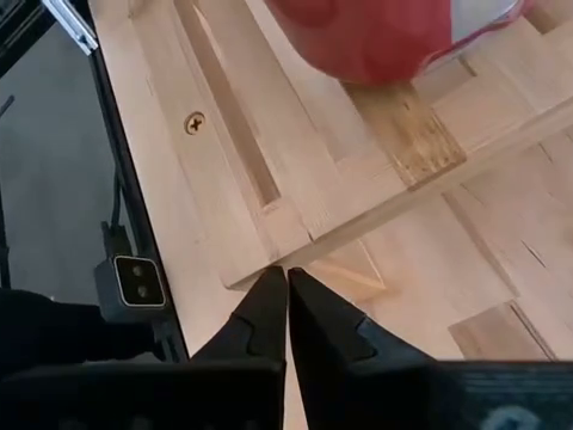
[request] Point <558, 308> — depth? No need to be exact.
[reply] 22 centimetres
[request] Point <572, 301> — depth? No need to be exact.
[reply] 22 centimetres
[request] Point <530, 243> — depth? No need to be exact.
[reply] 23 centimetres
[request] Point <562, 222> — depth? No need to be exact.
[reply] 23 centimetres
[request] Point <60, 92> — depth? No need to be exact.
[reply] 191 centimetres
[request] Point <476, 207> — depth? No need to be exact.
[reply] 25 centimetres
